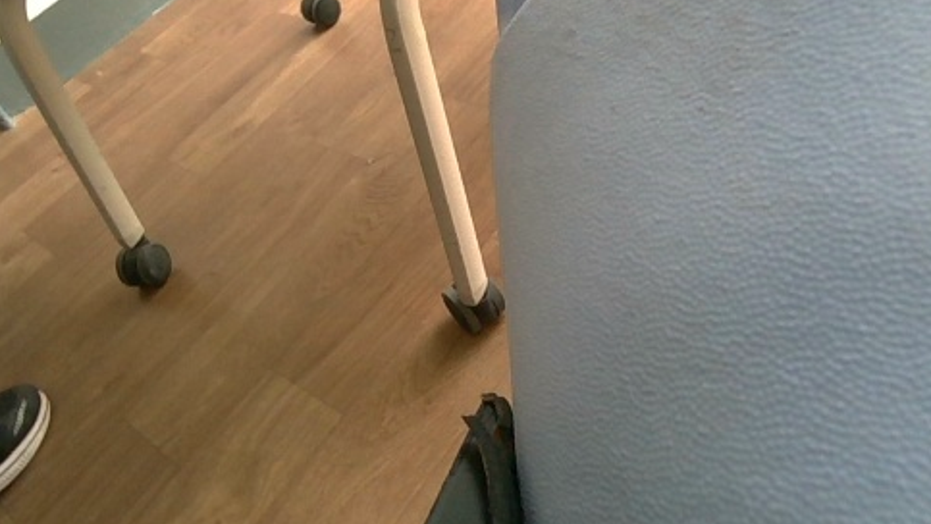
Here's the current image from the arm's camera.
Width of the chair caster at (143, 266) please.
about 5.9 cm
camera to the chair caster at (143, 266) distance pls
about 88.9 cm
